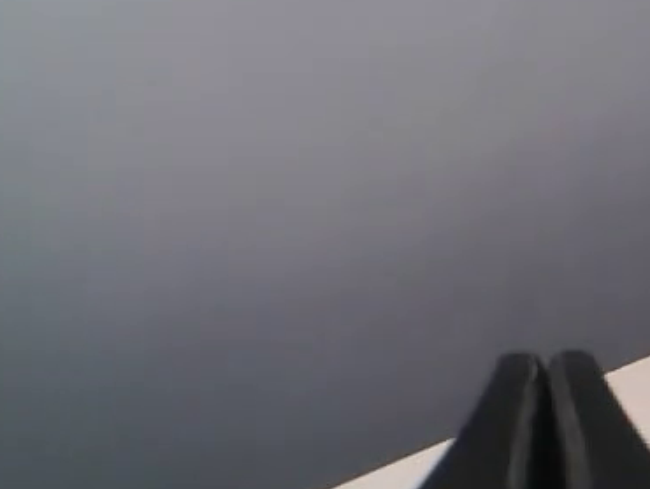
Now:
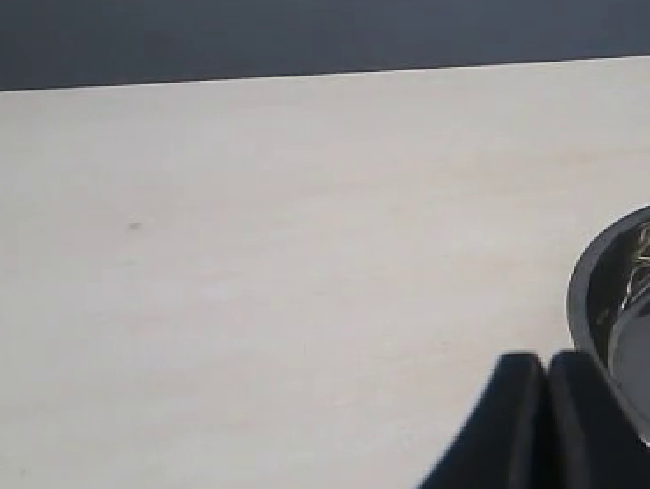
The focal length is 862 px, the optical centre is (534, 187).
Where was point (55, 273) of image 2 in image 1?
out of view
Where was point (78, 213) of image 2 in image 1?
out of view
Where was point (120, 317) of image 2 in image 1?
out of view
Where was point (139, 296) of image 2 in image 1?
out of view
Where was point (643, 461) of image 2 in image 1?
on the gripper
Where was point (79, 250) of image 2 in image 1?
out of view
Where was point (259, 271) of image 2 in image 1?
out of view
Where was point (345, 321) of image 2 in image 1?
out of view
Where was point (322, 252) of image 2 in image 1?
out of view
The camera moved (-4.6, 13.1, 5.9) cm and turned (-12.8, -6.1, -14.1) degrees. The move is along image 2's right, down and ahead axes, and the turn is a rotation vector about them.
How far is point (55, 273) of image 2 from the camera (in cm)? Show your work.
Match in image 1: out of view, so can't triangulate
Depth: about 42.7 cm
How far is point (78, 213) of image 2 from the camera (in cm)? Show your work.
Match in image 1: out of view, so can't triangulate
Depth: about 47.4 cm
